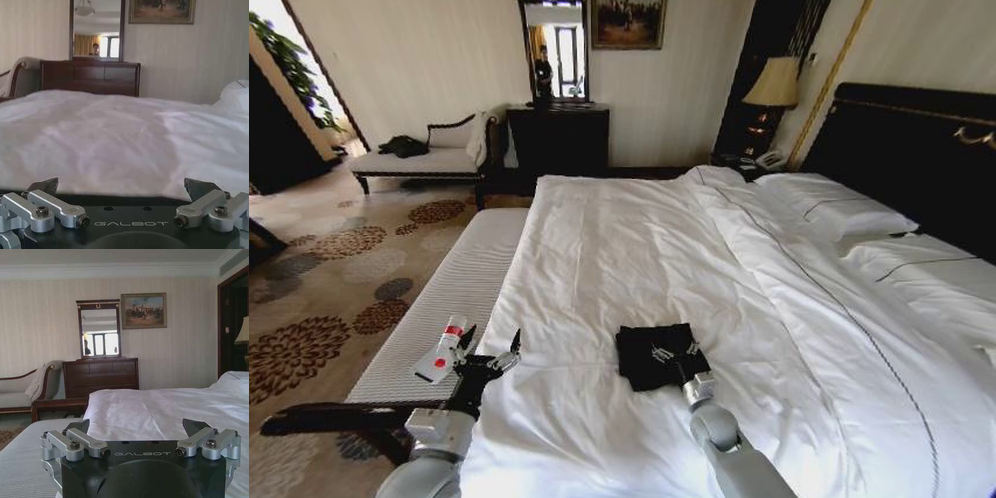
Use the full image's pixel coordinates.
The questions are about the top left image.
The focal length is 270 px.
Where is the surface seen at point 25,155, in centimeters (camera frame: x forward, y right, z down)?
(45.3, -17.2, 5.3)

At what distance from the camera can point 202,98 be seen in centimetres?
347.2

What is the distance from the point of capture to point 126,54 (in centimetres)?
343.8

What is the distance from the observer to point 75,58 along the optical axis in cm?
344.1

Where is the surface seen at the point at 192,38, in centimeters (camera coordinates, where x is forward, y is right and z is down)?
(334.9, 84.4, -106.8)

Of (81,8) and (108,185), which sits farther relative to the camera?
(81,8)

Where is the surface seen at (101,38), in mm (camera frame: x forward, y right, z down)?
(3379, -296, -1104)

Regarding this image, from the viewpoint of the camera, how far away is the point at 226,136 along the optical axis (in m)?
0.571

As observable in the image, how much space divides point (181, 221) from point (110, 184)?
0.869ft

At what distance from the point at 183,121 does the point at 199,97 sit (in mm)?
2861

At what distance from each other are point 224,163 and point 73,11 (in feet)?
11.006

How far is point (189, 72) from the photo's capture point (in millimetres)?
3426

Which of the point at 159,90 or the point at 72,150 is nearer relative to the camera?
the point at 72,150

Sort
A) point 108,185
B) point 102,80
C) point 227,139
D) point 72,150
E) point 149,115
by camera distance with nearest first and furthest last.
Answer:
point 108,185 → point 72,150 → point 227,139 → point 149,115 → point 102,80

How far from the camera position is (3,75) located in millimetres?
3476

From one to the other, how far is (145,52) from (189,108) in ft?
8.281

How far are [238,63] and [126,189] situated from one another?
341.2 cm

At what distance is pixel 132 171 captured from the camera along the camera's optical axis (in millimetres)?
433

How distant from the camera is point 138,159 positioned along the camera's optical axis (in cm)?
47.4

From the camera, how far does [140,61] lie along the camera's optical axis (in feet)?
11.295

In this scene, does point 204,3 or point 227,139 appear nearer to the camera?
point 227,139

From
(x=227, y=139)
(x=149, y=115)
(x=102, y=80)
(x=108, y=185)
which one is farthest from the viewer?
(x=102, y=80)

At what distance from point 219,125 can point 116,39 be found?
2.885m
